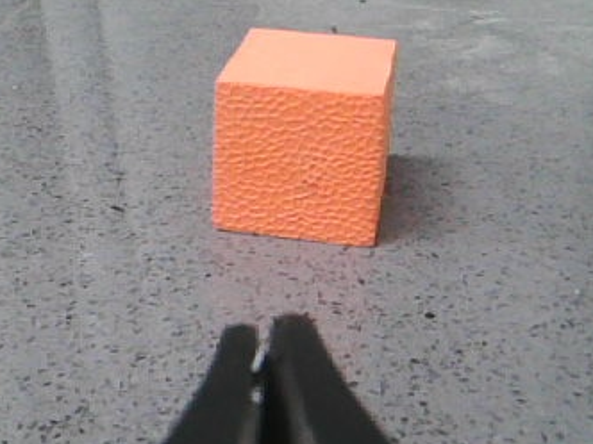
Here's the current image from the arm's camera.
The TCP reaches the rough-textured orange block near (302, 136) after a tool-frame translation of 0.01 m right, 0.03 m down and 0.19 m forward.
